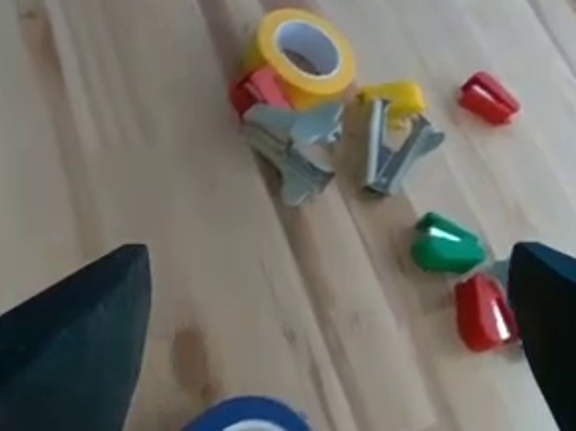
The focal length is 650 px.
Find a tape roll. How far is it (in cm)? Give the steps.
Position in the image: (300, 46)
Edges: (262, 22), (344, 91)
Size in the image = √((344 - 262)² + (91 - 22)²) = 107 px
True size ≈ 6.1 cm
Depth = focal length × true size / size in the image = 650 × 6.1 / 107 = 37.1 cm
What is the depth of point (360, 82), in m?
0.411
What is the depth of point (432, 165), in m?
0.399
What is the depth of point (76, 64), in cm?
32.7
